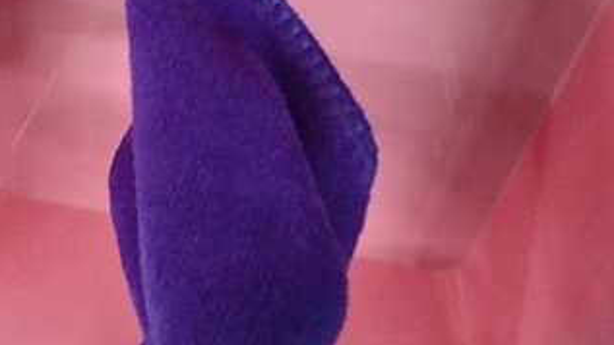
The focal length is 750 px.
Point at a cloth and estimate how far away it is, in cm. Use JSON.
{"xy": [246, 157], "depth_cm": 13.8}
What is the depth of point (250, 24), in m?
0.152
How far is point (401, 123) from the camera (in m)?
0.293
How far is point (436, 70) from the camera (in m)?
0.275
